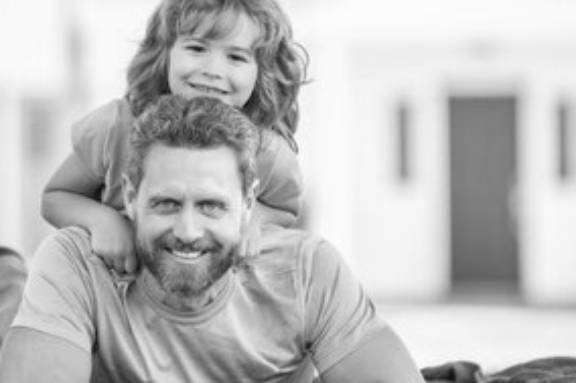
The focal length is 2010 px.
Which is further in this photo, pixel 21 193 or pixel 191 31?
pixel 21 193

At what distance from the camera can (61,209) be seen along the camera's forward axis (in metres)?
6.54

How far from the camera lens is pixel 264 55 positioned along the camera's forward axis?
6.89 meters

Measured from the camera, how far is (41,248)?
19.7 ft

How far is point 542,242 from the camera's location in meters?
22.8

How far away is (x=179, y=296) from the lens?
19.1ft

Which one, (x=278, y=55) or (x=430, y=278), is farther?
(x=430, y=278)

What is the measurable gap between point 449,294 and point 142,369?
17.0 m

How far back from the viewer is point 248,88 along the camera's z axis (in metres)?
6.87

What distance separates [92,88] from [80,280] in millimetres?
16852

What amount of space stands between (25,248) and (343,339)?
1802cm

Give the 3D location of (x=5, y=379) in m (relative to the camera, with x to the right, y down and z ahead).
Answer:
(-0.83, 0.55, 5.87)

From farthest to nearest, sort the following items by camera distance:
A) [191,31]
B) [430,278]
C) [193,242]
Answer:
[430,278] → [191,31] → [193,242]

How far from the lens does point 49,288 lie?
5910mm

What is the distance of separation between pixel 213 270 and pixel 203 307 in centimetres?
21

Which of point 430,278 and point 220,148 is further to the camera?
point 430,278

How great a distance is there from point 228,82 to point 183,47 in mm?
194

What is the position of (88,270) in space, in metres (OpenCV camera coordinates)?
(-0.60, 0.24, 5.98)

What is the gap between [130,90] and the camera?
702 cm

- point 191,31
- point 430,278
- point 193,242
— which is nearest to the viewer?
point 193,242

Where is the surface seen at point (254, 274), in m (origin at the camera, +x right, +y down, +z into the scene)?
(-0.10, 0.25, 6.01)

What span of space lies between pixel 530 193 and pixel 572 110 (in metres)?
1.07

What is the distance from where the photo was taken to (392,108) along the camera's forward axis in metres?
23.2
